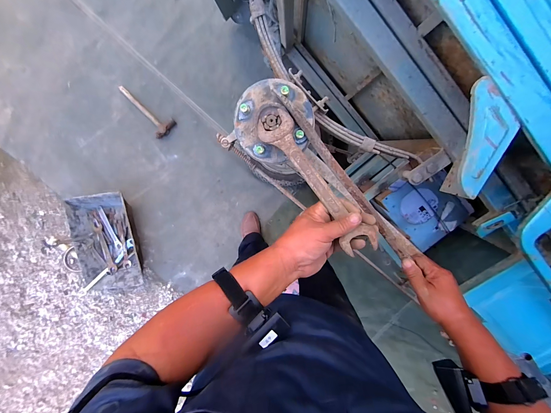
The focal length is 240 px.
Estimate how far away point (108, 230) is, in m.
1.231
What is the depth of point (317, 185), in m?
0.348
